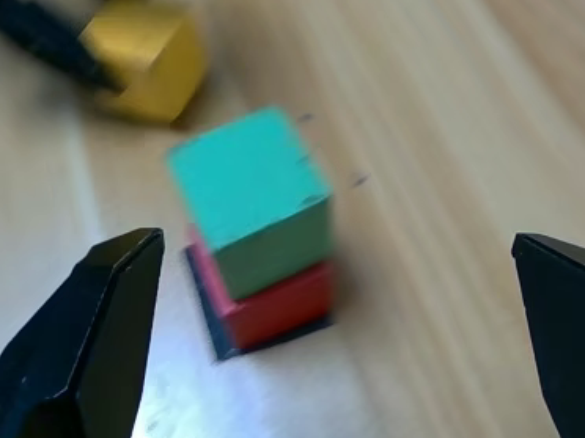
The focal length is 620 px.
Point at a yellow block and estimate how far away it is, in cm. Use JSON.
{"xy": [143, 38], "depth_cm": 27.7}
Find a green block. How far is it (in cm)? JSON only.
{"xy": [255, 190], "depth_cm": 19.1}
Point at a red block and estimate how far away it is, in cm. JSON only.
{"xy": [298, 300], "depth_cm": 22.9}
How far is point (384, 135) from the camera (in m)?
0.29
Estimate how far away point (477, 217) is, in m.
0.27
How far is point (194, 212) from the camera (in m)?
0.19
